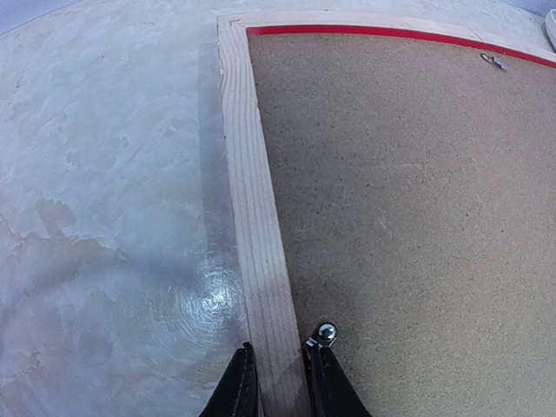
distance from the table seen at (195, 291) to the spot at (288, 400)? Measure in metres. Approx. 0.054 m.
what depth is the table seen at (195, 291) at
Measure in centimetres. Approx. 11.4 cm.
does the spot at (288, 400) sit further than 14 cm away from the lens No.
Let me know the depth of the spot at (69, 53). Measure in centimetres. Approx. 15.7 cm.
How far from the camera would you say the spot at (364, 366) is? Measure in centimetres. Approx. 10.4 cm.
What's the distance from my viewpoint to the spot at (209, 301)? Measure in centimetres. Approx. 11.3 cm.
